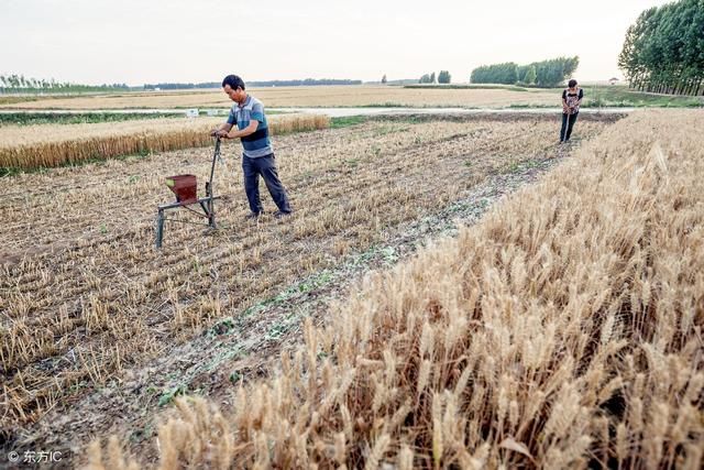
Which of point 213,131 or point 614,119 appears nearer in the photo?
point 213,131

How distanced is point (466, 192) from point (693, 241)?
6.10 m

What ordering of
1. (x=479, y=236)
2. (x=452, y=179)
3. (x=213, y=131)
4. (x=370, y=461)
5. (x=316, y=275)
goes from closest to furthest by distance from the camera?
1. (x=370, y=461)
2. (x=479, y=236)
3. (x=316, y=275)
4. (x=213, y=131)
5. (x=452, y=179)

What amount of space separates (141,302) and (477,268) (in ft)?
12.7

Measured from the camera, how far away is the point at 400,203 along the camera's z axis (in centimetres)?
832

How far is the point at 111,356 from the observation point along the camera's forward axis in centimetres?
357

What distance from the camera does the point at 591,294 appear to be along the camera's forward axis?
6.82 ft

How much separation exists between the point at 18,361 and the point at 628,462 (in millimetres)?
4624

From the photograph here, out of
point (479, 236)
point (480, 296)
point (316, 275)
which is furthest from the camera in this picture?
point (316, 275)

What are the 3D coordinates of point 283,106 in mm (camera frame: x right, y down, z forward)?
(-9012, -16870, 51688)

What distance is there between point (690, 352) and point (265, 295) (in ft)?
12.7

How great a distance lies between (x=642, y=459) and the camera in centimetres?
132

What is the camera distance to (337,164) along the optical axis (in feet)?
41.7

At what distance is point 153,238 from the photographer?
267 inches

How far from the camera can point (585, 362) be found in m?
1.92

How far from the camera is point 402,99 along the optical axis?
56750mm

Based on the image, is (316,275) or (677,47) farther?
(677,47)

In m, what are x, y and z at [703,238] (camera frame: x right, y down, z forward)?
(2.49, 0.02, 2.79)

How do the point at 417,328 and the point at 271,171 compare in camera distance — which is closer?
the point at 417,328

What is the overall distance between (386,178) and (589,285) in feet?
27.8

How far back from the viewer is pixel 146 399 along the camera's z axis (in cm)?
301

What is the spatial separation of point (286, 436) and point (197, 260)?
15.2ft

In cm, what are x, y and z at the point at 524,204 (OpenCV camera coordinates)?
(186, -33, 425)
